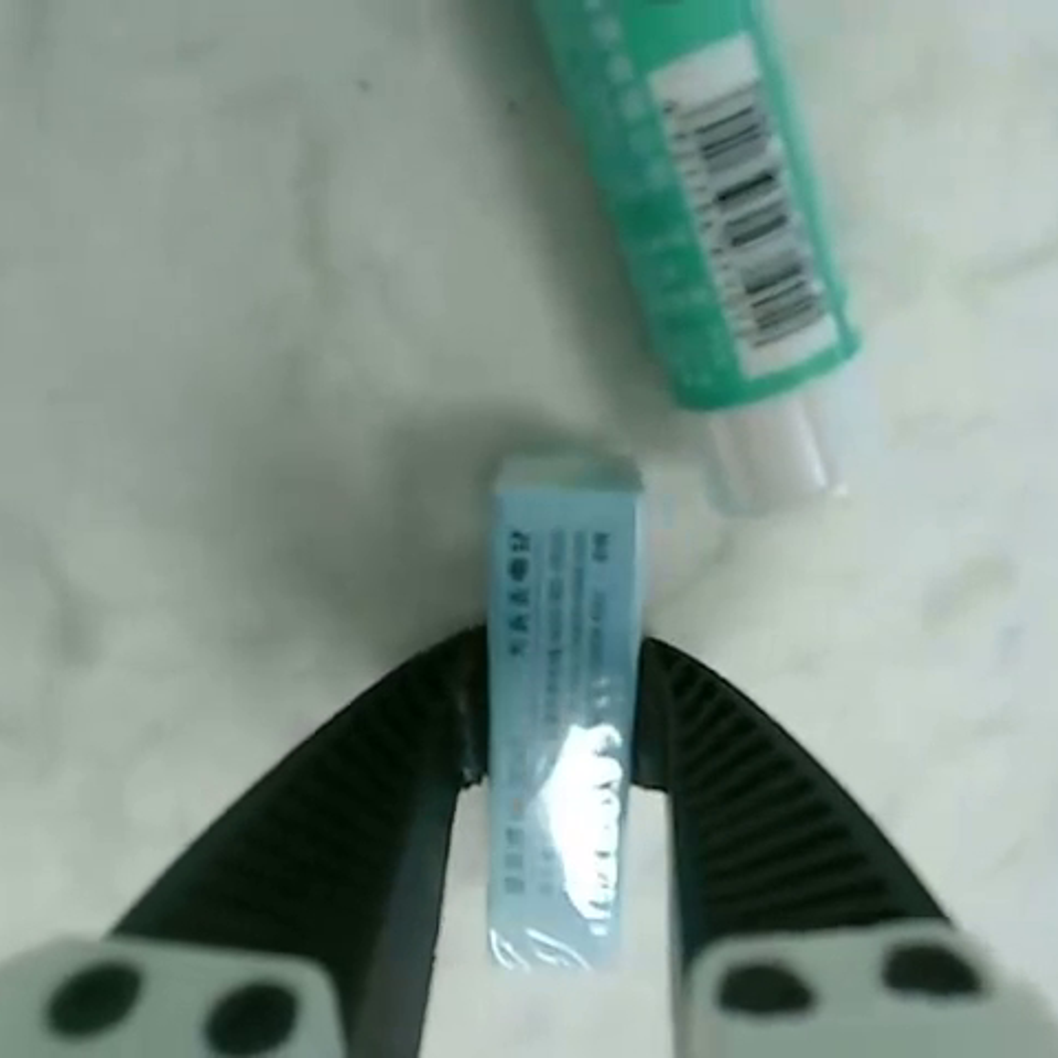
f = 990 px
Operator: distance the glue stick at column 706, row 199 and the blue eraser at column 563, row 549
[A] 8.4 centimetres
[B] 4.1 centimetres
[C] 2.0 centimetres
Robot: [B] 4.1 centimetres
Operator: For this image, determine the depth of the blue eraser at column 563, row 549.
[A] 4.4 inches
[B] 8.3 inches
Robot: [A] 4.4 inches
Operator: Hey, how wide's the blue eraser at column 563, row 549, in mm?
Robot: 17 millimetres.
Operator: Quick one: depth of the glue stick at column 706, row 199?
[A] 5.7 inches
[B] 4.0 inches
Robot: [B] 4.0 inches
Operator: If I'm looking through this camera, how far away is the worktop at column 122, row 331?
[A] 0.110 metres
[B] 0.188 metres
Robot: [A] 0.110 metres
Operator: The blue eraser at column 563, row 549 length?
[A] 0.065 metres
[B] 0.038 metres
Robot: [A] 0.065 metres
